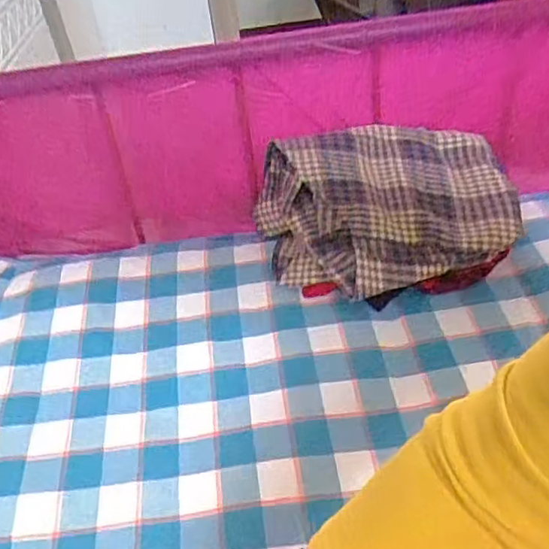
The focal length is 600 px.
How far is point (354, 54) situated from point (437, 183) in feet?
0.714

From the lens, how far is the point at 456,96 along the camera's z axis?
0.931 m

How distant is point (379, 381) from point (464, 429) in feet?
1.249

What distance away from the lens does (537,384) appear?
1.056 feet

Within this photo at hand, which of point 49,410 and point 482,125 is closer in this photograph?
point 49,410

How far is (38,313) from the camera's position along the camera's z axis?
0.826 meters

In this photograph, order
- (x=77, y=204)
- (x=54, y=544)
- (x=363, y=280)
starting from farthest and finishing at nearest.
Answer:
(x=77, y=204), (x=363, y=280), (x=54, y=544)

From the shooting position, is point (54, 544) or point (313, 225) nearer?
point (54, 544)

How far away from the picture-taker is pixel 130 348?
0.780m

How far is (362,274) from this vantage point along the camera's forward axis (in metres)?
0.781

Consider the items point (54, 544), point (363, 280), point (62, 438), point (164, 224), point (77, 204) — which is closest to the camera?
point (54, 544)

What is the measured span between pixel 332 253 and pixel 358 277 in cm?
4.6

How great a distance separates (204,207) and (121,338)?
0.382 metres

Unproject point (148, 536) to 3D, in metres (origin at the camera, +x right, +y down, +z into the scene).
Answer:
(-0.128, 0.267, 0.611)

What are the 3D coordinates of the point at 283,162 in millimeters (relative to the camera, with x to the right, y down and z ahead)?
(13, -161, 865)

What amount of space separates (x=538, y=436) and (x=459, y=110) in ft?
2.435

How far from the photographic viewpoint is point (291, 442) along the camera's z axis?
666 millimetres

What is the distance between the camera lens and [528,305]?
2.553 ft

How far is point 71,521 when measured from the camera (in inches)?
24.46

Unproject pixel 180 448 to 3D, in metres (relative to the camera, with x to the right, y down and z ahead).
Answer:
(-0.107, 0.197, 0.678)

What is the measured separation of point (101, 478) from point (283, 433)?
206mm

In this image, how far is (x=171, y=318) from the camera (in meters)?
0.810
